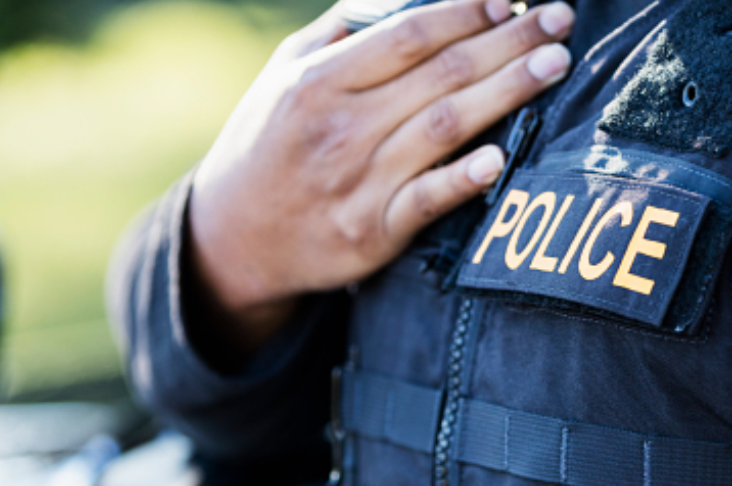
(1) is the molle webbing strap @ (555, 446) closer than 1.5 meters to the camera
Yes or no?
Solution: yes
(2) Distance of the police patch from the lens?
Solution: 0.886 meters
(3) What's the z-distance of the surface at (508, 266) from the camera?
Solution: 0.923 meters
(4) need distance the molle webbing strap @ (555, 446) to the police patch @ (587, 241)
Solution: 0.108 meters
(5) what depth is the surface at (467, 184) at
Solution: 0.991 meters
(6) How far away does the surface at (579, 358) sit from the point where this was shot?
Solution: 0.896 meters
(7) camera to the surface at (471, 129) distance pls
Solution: 1.006 meters
